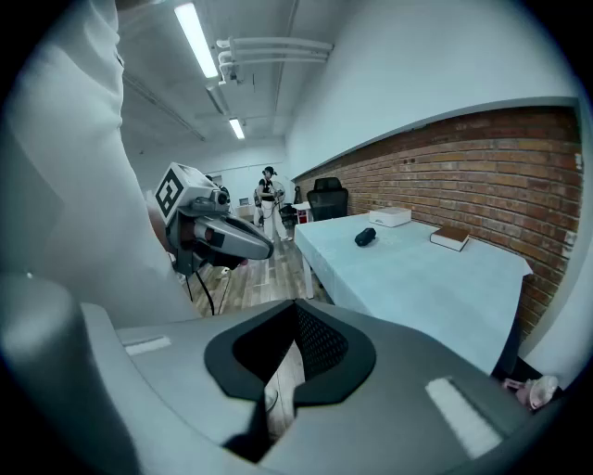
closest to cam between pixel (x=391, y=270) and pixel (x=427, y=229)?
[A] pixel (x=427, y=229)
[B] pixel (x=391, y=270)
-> B
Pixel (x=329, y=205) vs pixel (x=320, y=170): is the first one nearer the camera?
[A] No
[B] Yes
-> B
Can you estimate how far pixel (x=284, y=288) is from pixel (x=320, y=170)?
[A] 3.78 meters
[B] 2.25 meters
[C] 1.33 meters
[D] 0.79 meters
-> B
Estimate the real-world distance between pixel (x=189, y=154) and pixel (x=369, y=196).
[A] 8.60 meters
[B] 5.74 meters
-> B
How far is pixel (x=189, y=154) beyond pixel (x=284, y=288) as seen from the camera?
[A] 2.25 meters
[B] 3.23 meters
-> A
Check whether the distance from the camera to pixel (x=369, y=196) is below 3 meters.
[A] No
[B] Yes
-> B
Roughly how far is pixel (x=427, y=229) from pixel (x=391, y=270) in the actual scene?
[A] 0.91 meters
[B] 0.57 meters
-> B
